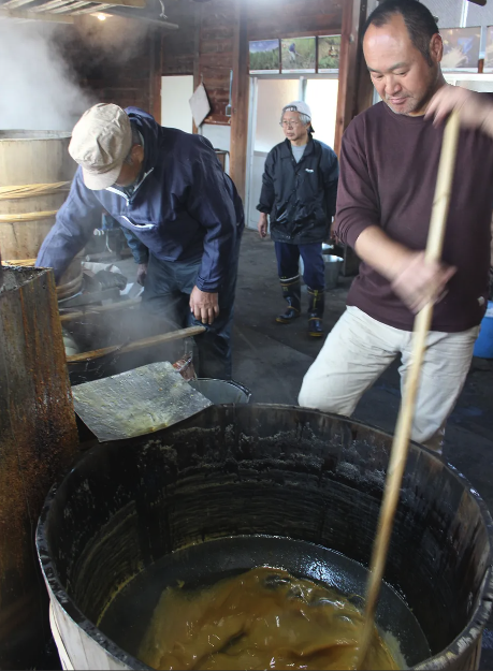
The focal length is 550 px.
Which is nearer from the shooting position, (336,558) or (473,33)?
(336,558)

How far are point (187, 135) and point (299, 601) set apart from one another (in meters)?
2.39

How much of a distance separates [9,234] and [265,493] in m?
2.11

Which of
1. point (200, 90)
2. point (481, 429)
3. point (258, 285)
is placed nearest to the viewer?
point (481, 429)

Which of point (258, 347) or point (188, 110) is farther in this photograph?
point (188, 110)

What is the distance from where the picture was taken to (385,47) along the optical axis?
193cm

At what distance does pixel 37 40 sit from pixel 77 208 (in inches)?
256

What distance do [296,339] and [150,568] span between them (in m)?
3.35

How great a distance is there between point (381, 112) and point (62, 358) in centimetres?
154

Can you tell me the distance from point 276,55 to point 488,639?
8484 mm

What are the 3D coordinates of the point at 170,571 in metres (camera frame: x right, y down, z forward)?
(-0.32, 0.98, 2.28)

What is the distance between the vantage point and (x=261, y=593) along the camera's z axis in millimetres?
2166

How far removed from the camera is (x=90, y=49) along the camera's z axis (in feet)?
39.4

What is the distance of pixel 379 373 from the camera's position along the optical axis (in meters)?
2.47

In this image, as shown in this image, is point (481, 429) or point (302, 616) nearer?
point (302, 616)

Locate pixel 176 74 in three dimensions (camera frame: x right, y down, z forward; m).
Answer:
(-1.39, -5.18, 10.95)

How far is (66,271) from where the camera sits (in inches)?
134

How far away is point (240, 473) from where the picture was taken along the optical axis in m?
2.31

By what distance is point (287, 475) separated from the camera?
90.6 inches

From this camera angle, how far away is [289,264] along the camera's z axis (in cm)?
571

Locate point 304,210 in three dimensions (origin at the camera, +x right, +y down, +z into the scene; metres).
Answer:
(0.57, -1.22, 5.39)

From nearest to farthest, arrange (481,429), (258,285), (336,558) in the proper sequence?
(336,558) → (481,429) → (258,285)

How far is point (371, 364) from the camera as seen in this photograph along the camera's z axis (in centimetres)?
240
